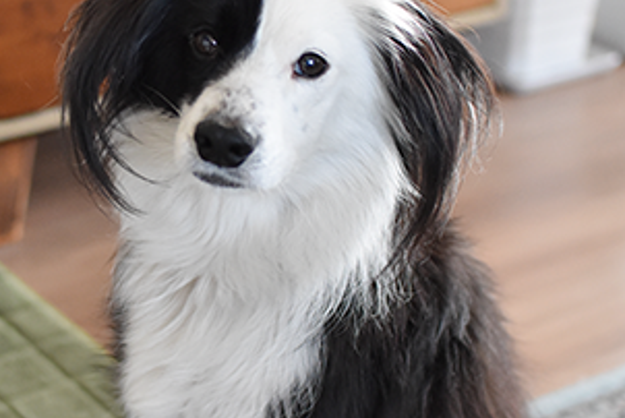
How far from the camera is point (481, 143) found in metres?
1.17

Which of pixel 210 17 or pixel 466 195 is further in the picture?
pixel 466 195

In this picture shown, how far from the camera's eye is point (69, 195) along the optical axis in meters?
2.36

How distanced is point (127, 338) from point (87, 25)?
288 millimetres

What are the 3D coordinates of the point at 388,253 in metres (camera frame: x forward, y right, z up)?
(1.19, 0.06, -0.04)

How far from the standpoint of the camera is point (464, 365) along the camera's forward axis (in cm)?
125

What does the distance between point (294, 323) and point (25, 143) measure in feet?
3.57

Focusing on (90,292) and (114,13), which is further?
(90,292)

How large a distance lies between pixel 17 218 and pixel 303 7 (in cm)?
120

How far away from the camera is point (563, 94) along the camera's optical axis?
9.23ft

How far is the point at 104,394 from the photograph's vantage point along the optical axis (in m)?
1.86

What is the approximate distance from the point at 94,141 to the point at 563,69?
72.4 inches

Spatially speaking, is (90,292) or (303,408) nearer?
(303,408)

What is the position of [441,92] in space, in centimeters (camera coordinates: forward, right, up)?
(113, 10, 9)

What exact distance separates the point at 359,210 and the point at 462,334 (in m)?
0.15

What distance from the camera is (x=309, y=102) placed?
1.14 metres

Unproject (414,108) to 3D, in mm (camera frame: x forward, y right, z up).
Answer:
(1142, 82, 81)

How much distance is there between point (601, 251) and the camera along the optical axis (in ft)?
7.48

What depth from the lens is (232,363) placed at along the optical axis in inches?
47.2

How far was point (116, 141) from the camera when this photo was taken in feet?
3.94

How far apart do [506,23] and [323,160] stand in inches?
66.8
